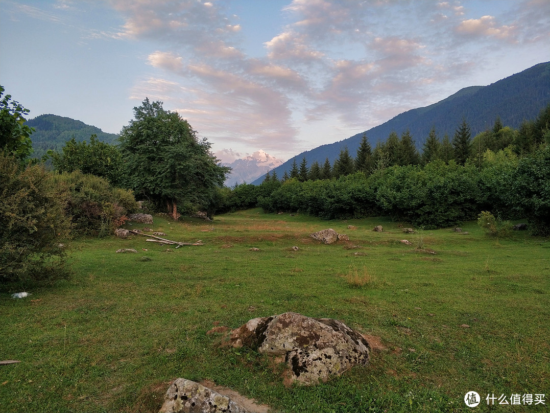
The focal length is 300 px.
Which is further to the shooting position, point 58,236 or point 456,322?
point 58,236

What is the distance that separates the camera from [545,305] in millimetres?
8611

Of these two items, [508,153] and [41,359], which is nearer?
[41,359]

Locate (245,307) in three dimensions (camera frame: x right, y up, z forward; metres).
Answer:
(-0.80, -2.80, 8.27)

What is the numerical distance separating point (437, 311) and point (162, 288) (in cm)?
863

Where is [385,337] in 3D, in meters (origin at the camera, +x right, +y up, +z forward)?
(2.38, -2.82, 6.47)

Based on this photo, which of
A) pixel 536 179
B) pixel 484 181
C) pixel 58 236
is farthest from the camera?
pixel 484 181

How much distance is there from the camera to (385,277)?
12.4 m

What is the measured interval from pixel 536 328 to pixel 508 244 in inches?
681

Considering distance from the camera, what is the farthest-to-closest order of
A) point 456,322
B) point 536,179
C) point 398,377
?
point 536,179 → point 456,322 → point 398,377

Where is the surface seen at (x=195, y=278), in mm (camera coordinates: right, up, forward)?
(-3132, -2842, 11799)

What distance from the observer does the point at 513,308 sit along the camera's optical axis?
8.43 metres

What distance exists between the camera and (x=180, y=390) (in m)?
4.04

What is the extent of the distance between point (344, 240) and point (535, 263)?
10971mm

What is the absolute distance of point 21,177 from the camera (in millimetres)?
8732

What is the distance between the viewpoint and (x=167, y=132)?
120ft

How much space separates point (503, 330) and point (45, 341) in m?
10.1

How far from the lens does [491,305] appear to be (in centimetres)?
874

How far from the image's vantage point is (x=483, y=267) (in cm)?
1414

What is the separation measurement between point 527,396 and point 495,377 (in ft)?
1.54

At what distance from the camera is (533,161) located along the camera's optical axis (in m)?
23.1

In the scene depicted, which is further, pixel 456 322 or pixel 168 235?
pixel 168 235

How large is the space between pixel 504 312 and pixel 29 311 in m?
12.7
